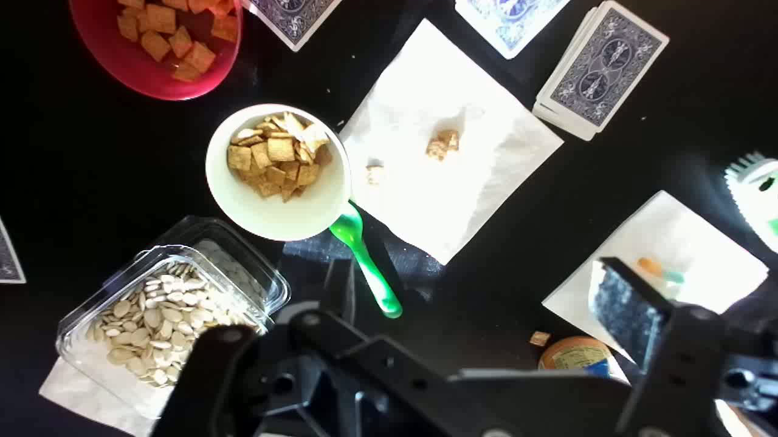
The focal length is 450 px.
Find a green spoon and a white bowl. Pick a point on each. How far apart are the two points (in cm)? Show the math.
Green spoon: pixel (347, 226), depth: about 43.7 cm
White bowl: pixel (284, 222), depth: about 38.8 cm
Offset across the image: about 5.0 cm
Depth offset = 43.7 - 38.8 = 4.9 cm
Distance = sqrt(offset across the image^2 + depth offset^2) = sqrt(5.0^2 + 4.9^2) = 7.0 cm
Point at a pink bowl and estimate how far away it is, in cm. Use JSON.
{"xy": [144, 73], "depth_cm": 35.7}
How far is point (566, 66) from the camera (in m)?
0.38
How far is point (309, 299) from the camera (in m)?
0.49
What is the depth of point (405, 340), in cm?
51.7
